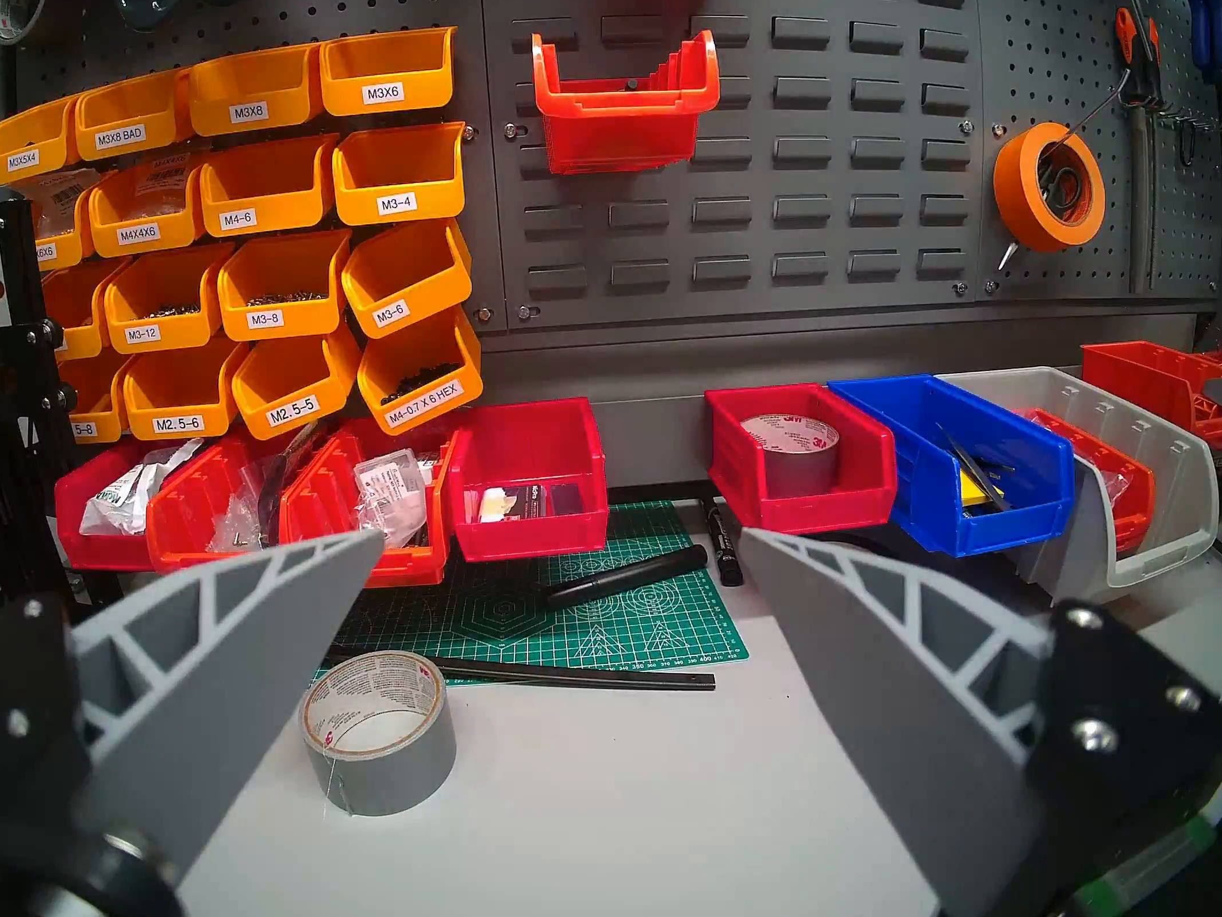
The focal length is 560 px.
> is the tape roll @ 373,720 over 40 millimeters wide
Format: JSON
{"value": true}
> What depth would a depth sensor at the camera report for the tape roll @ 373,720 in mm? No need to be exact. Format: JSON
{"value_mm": 345}
